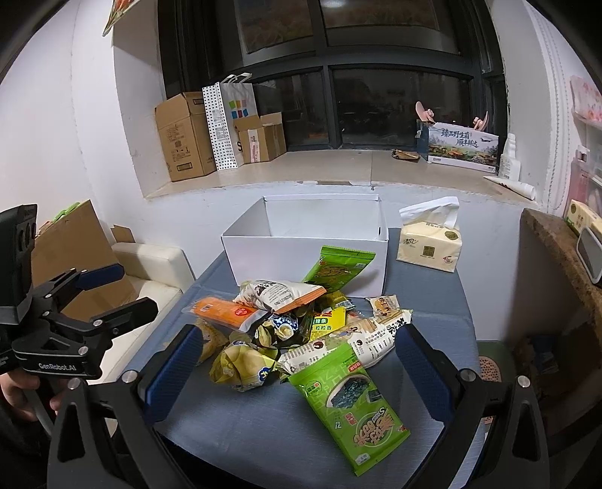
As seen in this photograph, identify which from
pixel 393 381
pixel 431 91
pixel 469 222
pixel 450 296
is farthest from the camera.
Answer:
pixel 431 91

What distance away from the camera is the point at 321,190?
23.36 inches

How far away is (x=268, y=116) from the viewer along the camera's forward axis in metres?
0.989

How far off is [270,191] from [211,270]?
11.05 inches

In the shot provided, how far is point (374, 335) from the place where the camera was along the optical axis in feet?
0.866

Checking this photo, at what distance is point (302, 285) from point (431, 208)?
295 mm

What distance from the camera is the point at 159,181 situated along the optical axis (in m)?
0.900

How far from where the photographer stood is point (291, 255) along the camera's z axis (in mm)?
383

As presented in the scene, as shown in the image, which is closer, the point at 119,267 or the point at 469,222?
the point at 119,267

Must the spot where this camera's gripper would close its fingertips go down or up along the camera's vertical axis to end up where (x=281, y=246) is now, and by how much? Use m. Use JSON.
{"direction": "up", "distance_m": 0.058}

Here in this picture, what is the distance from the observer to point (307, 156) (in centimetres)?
90.5

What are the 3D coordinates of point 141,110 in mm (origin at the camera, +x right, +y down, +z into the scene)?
(-681, -660, 685)

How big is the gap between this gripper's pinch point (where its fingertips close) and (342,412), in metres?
0.152

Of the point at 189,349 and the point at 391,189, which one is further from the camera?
the point at 391,189

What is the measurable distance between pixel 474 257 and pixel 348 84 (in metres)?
0.891

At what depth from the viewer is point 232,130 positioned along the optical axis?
0.839 m

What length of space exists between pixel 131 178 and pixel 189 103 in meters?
0.411

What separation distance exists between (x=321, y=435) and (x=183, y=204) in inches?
32.70

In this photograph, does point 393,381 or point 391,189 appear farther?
point 391,189

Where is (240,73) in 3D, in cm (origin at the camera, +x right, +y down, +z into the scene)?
(-28.6, -96.0, 87.4)

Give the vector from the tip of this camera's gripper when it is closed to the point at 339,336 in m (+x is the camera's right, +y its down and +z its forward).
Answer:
(0.051, 0.056, 0.139)

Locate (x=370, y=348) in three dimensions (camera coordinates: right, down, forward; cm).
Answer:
(8.9, 10.5, 25.4)

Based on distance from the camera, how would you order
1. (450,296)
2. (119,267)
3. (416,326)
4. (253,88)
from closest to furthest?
1. (119,267)
2. (416,326)
3. (450,296)
4. (253,88)

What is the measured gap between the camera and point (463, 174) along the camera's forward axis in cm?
57.0

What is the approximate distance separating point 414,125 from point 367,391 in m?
1.073

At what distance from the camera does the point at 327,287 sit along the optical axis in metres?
0.354

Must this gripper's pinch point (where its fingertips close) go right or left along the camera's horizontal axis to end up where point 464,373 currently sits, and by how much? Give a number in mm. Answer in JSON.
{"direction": "right", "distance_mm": 63}
